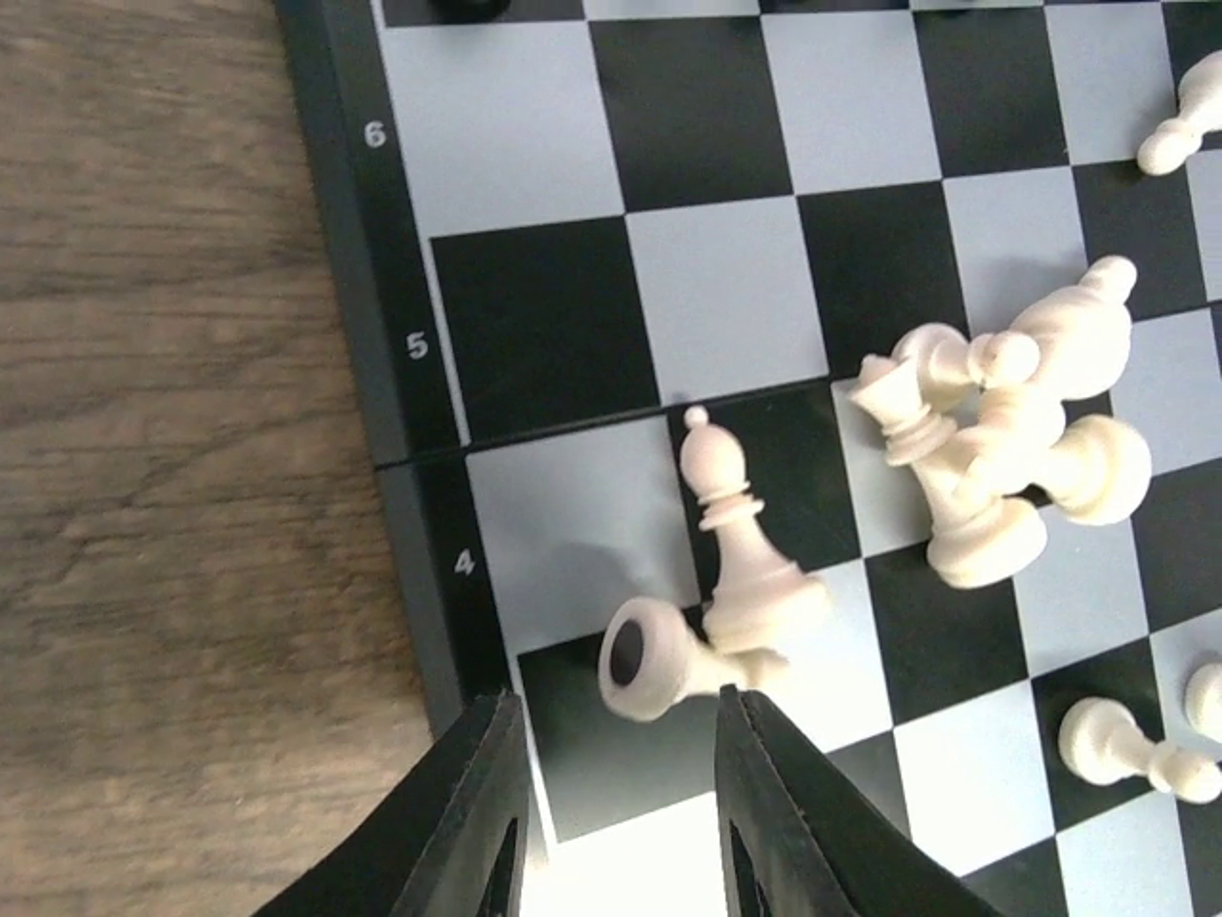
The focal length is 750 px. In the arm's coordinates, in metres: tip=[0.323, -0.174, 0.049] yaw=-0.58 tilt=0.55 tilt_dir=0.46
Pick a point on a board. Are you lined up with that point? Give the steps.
Board: pixel (608, 214)
Spot straight below the gripper: (577, 689)
Error right in the image ≈ 0.004 m
Error up in the image ≈ 0.076 m
Image right, in the arm's axes = (cos(yaw), sin(yaw)) = (cos(-0.58), sin(-0.58)) = (0.836, -0.548)
Image up, in the arm's axes = (-sin(yaw), cos(yaw)) = (0.548, 0.836)
Move = error right × image right + error up × image up = 0.004 × (0.836, -0.548) + 0.076 × (0.548, 0.836) = (0.045, 0.061) m
Goal = tip + move = (0.323, -0.174) + (0.045, 0.061) = (0.368, -0.113) m
Length of the move = √(0.045² + 0.061²) = 0.076 m
Lined up (within 0.02 m)? 0.076 ≥ 0.02, so no
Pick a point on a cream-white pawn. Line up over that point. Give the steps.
Cream-white pawn: pixel (1177, 138)
Spot straight below the gripper: (577, 689)
Error right in the image ≈ 0.120 m
Error up in the image ≈ 0.100 m
Image right, in the arm's axes = (cos(yaw), sin(yaw)) = (cos(-0.58), sin(-0.58)) = (0.836, -0.548)
Image up, in the arm's axes = (-sin(yaw), cos(yaw)) = (0.548, 0.836)
Move = error right × image right + error up × image up = 0.120 × (0.836, -0.548) + 0.100 × (0.548, 0.836) = (0.155, 0.018) m
Goal = tip + move = (0.323, -0.174) + (0.155, 0.018) = (0.478, -0.156) m
Length of the move = √(0.155² + 0.018²) = 0.156 m
Already lined up (within 0.02 m)? 0.156 ≥ 0.02, so no
